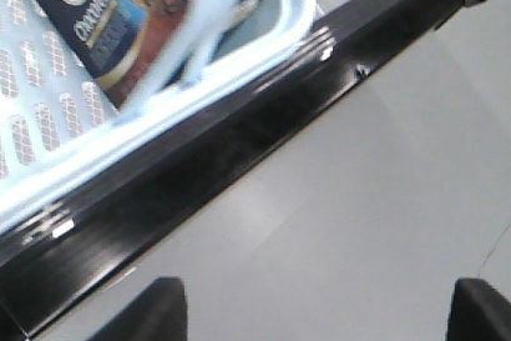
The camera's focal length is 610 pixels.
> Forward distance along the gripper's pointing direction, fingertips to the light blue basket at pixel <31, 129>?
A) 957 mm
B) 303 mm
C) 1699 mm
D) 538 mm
B)
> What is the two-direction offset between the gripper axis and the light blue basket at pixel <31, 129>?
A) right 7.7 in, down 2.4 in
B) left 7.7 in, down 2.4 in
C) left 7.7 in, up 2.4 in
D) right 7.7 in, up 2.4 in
B)
